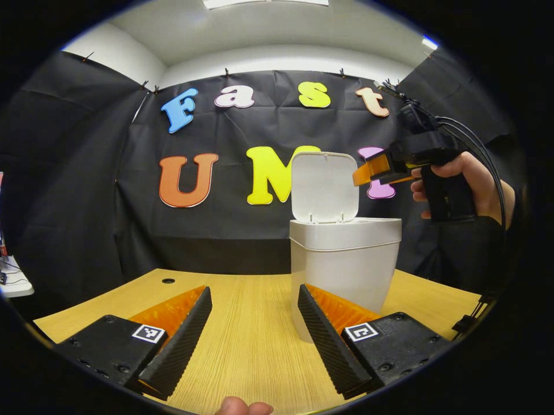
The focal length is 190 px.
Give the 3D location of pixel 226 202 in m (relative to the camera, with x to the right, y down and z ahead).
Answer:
(-0.213, -0.027, 0.759)

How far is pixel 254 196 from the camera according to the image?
76.9 cm

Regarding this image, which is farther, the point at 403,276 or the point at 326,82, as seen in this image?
the point at 326,82

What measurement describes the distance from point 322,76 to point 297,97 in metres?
0.320

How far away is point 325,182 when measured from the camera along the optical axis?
1.413 feet

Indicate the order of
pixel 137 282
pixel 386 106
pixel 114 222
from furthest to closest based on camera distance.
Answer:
pixel 386 106, pixel 114 222, pixel 137 282

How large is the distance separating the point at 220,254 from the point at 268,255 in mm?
206

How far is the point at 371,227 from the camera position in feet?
0.809

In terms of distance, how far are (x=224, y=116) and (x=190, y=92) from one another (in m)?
0.334

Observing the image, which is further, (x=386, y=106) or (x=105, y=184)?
(x=386, y=106)

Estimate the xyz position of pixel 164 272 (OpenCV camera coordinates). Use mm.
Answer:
(-458, 309, 612)

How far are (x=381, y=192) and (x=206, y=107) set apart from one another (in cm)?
99.1

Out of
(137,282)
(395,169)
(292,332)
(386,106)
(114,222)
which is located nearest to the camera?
(395,169)

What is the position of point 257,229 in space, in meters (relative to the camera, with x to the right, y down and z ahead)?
(-0.079, 0.102, 0.757)

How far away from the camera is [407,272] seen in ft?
2.330

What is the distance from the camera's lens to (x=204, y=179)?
76.2 centimetres

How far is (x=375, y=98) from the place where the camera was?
2.669 feet

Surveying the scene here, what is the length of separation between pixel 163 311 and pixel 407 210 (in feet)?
3.270

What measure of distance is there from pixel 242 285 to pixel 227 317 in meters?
0.228

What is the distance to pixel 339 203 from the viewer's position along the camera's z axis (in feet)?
1.448

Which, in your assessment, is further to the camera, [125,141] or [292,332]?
[125,141]

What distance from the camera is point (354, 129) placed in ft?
2.638

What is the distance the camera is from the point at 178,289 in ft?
1.583
